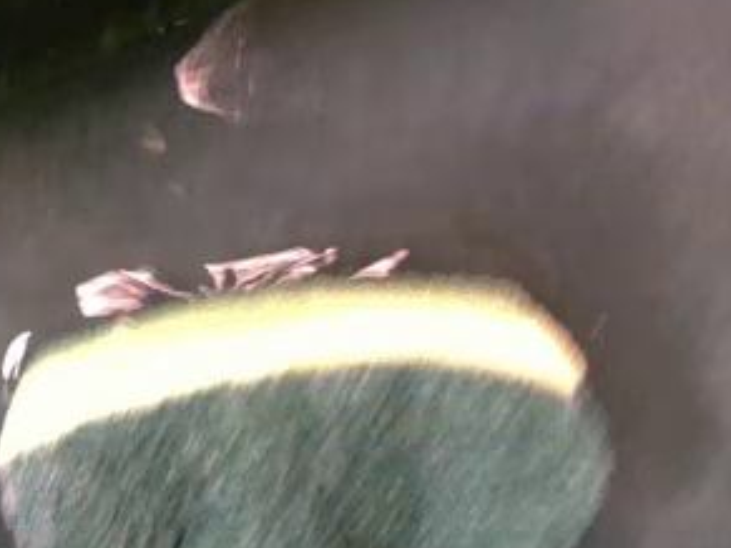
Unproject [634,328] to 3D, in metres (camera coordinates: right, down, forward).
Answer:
(0.032, 0.007, 0.103)

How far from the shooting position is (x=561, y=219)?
0.100 m

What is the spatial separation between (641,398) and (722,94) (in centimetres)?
3.7

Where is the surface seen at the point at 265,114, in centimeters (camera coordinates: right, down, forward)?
(-1.1, -1.7, 9.1)

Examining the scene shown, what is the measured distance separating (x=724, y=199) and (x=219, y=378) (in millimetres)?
64

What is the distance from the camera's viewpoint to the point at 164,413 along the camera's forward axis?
0.079 m

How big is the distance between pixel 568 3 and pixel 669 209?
0.027 m

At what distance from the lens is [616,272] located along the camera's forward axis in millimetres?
102

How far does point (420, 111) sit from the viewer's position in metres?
0.095

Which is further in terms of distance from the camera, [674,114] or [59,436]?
[674,114]

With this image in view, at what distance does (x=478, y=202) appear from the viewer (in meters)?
0.097

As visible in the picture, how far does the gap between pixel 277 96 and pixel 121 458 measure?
4.3 cm

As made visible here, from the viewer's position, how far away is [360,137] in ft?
0.307

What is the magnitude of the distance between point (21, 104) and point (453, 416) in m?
0.056

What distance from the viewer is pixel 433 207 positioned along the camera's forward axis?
0.096 meters

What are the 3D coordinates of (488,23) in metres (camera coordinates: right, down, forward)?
(0.013, -0.028, 0.096)

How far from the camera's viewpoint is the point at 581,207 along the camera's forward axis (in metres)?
0.100

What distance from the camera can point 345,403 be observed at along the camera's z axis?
0.082 m
